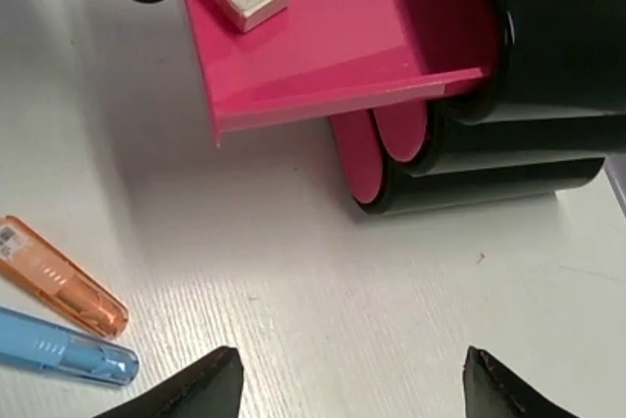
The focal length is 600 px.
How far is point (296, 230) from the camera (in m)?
0.397
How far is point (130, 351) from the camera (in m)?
0.328
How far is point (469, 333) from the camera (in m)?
0.431
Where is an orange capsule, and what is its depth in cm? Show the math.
Position in the image: (11, 248)
Edge pixels: (40, 298), (66, 259)
Span in pixels = sqrt((66 - 40)**2 + (298 - 259)**2) = 47 px
Real span ~ 2.5 cm
Distance from the camera = focal length * real span / span in pixels = 600 * 2.5 / 47 = 31.9 cm
